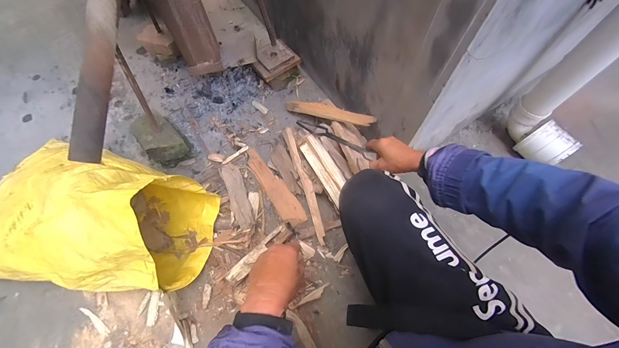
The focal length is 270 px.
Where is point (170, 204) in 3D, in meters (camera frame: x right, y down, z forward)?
(-0.389, 0.085, 0.758)

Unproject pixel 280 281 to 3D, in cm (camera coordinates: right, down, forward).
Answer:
(-3.4, 12.7, 32.0)

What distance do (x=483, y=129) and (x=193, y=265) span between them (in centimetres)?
99.2

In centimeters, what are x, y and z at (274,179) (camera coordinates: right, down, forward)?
(-10.3, 1.6, 79.1)

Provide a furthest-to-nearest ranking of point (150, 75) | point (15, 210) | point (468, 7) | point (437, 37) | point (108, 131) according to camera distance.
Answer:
point (150, 75)
point (108, 131)
point (15, 210)
point (437, 37)
point (468, 7)

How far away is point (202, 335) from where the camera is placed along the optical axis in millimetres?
644

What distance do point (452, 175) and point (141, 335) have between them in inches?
29.49

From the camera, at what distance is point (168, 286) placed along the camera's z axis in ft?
2.054

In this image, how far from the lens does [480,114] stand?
0.814 m

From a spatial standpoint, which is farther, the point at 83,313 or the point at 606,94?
the point at 606,94

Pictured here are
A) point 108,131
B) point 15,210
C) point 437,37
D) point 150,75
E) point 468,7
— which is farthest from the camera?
point 150,75

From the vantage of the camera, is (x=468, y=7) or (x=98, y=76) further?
(x=98, y=76)

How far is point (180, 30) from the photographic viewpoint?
700 millimetres

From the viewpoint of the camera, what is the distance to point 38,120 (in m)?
0.926

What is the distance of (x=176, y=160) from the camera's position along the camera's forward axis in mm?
828

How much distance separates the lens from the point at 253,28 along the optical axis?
1.097 meters

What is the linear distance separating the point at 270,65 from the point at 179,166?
436 millimetres

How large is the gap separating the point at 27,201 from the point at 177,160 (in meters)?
0.335

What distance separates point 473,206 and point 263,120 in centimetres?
68.7

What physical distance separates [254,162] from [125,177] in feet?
1.072

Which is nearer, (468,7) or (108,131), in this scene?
(468,7)

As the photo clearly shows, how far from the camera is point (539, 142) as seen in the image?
0.780 metres

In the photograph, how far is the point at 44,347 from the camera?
2.006 ft
